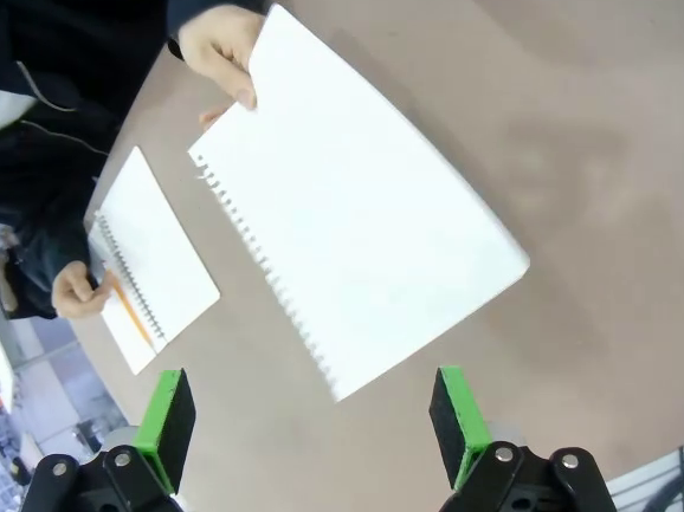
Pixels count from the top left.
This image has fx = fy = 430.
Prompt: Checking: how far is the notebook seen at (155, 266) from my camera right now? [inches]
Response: ~19.5 in

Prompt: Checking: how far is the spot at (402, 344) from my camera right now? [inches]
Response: ~9.1 in

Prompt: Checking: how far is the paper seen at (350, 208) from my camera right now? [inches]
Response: ~9.5 in

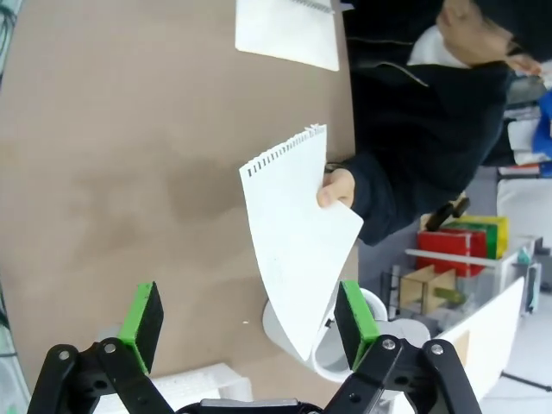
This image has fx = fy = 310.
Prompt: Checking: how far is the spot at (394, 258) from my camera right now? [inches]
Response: ~79.6 in

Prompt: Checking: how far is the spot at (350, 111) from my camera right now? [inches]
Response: ~22.4 in

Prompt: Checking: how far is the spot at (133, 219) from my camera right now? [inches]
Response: ~15.1 in

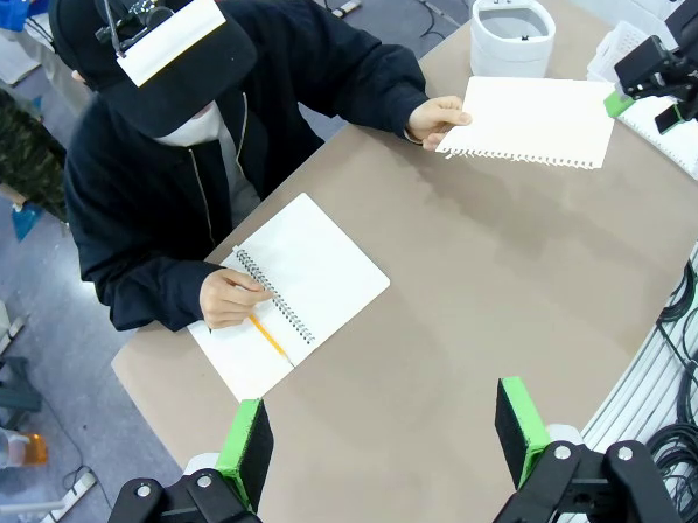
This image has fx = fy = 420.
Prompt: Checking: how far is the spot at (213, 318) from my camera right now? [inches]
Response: ~21.4 in

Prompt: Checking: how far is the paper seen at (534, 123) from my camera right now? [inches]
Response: ~18.5 in

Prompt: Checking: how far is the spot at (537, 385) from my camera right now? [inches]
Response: ~20.4 in

